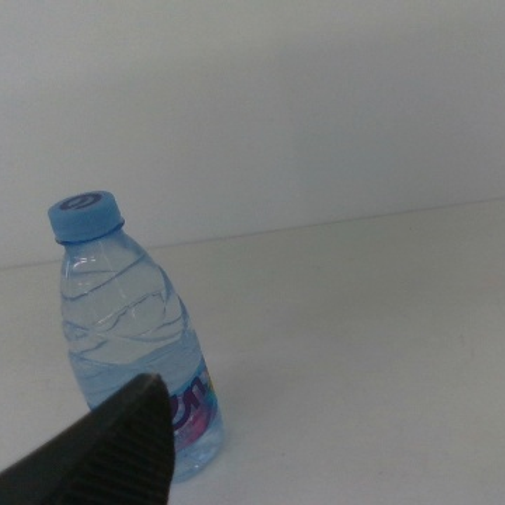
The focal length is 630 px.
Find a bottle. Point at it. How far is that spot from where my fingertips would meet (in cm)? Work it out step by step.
Where the fingertips would meet: pixel (361, 427), depth: about 11.9 cm
Bottle: pixel (129, 334), depth: about 31.6 cm
Ahead = object depth - fingertip depth = 31.6 - 11.9 = 19.7 cm
Right of the fingertips: about -10.3 cm
Down from the fingertips: about 0.7 cm
Distance = sqrt(ahead^2 + right^2 + down^2) = sqrt(19.7^2 + (-10.3)^2 + 0.7^2) = 22.2 cm
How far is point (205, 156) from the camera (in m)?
0.610
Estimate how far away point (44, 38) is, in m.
0.561
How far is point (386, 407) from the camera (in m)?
0.384
